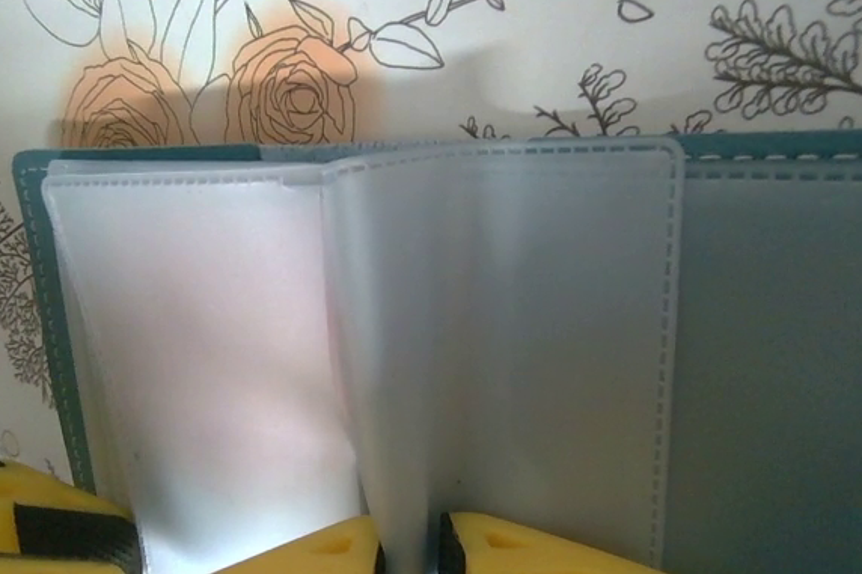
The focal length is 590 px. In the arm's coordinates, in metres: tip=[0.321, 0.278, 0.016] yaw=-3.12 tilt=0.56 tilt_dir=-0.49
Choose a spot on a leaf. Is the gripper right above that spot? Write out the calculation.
Leaf: pixel (53, 2)
Where the gripper would land: (421, 538)
Error right in the image ≈ -0.080 m
Error up in the image ≈ 0.093 m
Image right, in the arm's axes = (cos(yaw), sin(yaw)) = (cos(-3.12), sin(-3.12)) = (-1.000, -0.022)
Image up, in the arm's axes = (-sin(yaw), cos(yaw)) = (0.022, -1.000)
Move = error right × image right + error up × image up = -0.080 × (-1.000, -0.022) + 0.093 × (0.022, -1.000) = (0.082, -0.091) m
Target = tip + move = (0.321, 0.278) + (0.082, -0.091) = (0.403, 0.187) m
Length of the move = √(0.082² + (-0.091)²) = 0.122 m
Lined up (within 0.02 m)? 0.122 ≥ 0.02, so no
